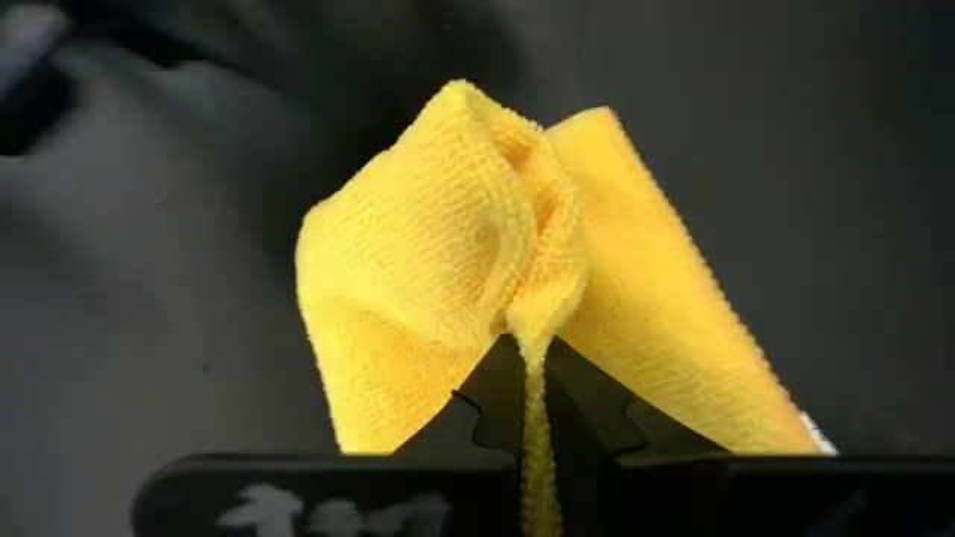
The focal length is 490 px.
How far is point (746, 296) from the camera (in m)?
0.126
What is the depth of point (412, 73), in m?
0.182
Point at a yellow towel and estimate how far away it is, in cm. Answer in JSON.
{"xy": [502, 230], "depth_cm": 10.2}
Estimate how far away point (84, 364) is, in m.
0.197
